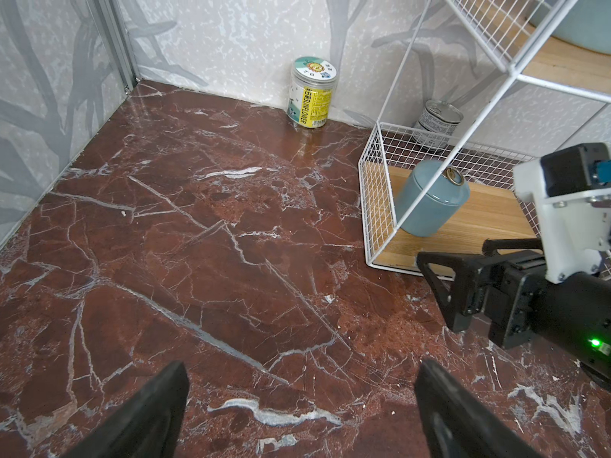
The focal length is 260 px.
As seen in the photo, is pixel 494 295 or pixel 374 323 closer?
pixel 494 295

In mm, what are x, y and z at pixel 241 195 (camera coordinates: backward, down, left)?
(-376, -46, 95)

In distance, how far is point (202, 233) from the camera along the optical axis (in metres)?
0.332

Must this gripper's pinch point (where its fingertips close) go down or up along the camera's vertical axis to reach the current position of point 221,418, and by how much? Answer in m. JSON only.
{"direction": "down", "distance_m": 0.113}

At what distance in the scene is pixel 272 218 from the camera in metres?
0.366

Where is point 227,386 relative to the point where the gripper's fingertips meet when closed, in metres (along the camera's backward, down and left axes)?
(-0.153, 0.093, 0.075)

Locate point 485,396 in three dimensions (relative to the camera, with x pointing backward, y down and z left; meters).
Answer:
(-0.291, 0.175, -0.201)

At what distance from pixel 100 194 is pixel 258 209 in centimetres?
20.6

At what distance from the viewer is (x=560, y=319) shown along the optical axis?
19.1 centimetres

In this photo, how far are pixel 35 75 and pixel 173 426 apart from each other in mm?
478

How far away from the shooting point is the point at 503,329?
0.206 m

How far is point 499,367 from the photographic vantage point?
0.313 meters

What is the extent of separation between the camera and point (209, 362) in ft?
0.840

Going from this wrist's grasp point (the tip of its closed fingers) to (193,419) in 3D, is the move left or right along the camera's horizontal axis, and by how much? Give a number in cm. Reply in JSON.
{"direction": "left", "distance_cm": 9.9}

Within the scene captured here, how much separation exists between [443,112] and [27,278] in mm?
664

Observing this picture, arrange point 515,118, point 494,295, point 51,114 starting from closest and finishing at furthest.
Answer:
point 494,295
point 51,114
point 515,118

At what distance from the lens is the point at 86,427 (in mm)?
213

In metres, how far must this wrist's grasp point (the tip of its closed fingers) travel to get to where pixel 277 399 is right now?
0.190

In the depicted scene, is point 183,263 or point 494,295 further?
point 183,263

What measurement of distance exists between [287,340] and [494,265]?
0.205 metres

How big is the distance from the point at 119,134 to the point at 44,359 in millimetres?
304

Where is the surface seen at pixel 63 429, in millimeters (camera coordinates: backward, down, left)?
(-209, 156, 202)

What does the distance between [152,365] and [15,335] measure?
0.425 feet

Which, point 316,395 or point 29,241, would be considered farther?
point 29,241

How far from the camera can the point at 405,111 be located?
1.796ft

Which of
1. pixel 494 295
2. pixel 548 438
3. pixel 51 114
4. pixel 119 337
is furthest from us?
pixel 51 114

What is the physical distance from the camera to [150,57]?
1.578 ft
